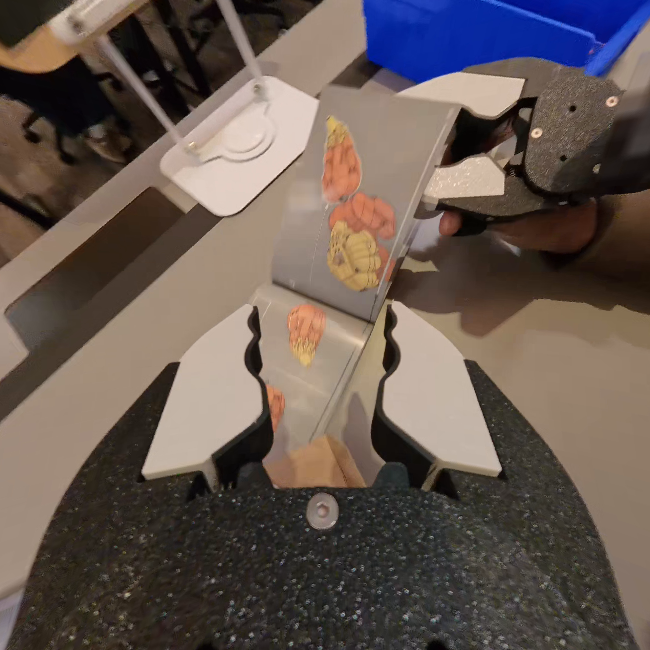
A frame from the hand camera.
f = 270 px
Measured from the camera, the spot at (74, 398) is 306 millimeters away.
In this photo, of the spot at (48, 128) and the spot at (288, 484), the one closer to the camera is the spot at (288, 484).
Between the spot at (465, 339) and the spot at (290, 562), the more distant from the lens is the spot at (465, 339).
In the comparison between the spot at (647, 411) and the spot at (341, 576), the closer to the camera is the spot at (341, 576).
